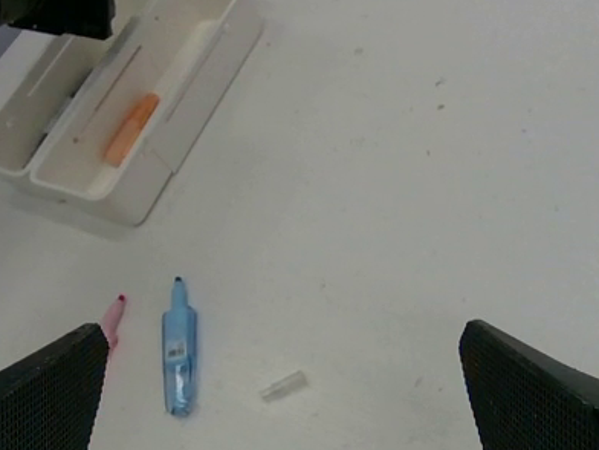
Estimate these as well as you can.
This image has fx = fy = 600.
* **3D dist the spot at pixel [178, 254] to the spot at pixel [439, 283]:** 0.218 m
* **more remote of the spot at pixel [66, 342] and the spot at pixel [365, 167]:** the spot at pixel [365, 167]
* **closer to camera (the spot at pixel [249, 172] vs the spot at pixel [439, 283]):** the spot at pixel [439, 283]
* **viewer distance to the spot at pixel [178, 254]:** 0.506 m
